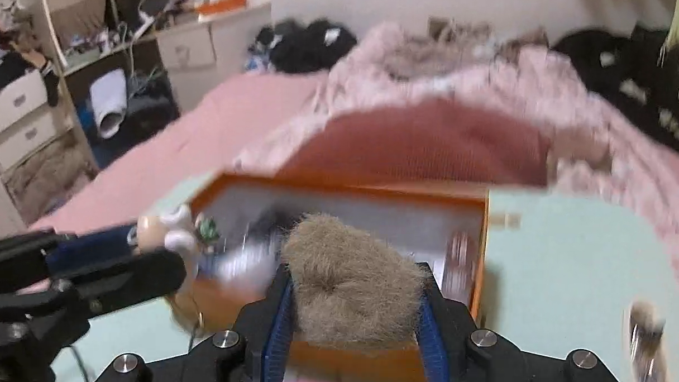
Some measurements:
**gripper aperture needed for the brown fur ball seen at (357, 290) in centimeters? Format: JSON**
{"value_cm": 4}

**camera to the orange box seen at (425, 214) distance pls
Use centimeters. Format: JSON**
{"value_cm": 26}

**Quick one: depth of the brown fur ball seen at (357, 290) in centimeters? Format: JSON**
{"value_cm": 10}

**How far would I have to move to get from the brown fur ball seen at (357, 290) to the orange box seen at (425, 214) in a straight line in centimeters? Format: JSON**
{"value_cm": 17}

